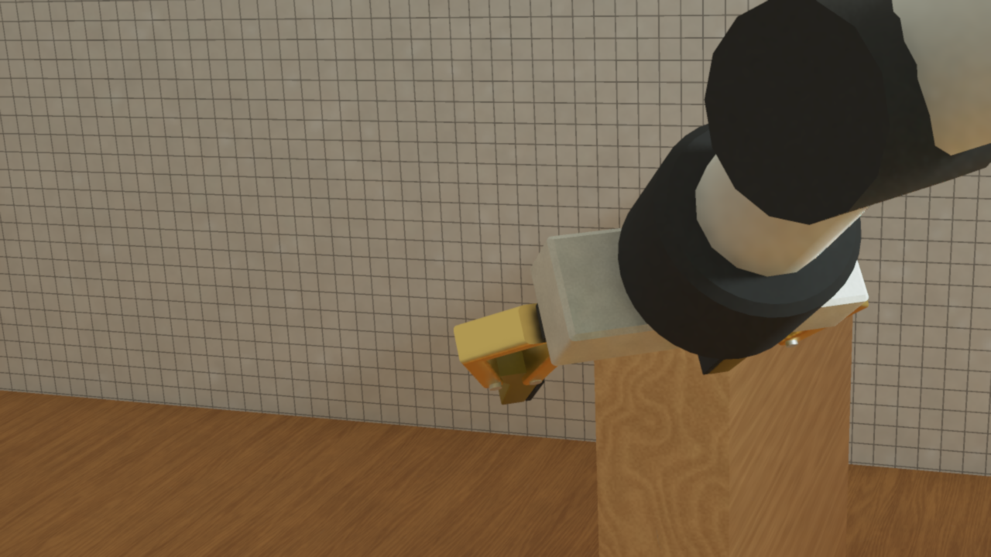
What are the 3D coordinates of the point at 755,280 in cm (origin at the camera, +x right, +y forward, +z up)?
(7.4, 40.0, -0.1)

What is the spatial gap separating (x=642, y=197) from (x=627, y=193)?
196.8 centimetres

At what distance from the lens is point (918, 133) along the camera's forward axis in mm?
317

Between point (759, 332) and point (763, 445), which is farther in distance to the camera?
point (763, 445)

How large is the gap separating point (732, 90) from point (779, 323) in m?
0.092

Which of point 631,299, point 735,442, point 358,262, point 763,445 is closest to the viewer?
point 631,299

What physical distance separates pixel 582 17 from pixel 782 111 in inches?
79.75

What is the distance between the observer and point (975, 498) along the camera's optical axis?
2253 mm

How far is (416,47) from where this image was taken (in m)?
2.421

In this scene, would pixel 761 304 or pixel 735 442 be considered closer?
pixel 761 304

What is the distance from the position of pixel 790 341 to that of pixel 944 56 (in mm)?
233

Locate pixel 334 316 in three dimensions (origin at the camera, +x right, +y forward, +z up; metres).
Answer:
(-0.300, 2.627, -0.072)

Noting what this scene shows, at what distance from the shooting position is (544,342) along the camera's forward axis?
0.466 meters

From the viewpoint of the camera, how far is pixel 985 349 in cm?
227.0

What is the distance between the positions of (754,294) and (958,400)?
2038mm

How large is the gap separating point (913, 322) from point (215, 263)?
127.4cm

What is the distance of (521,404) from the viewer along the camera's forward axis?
255.9 centimetres

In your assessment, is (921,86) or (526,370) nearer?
(921,86)

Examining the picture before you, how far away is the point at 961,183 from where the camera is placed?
7.238 ft

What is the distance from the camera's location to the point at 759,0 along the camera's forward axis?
222.0 cm

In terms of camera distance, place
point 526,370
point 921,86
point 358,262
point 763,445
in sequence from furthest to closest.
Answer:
point 358,262
point 763,445
point 526,370
point 921,86

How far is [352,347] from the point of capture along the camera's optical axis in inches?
103.71

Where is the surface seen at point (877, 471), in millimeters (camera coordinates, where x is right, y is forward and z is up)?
(642, 2365, -324)
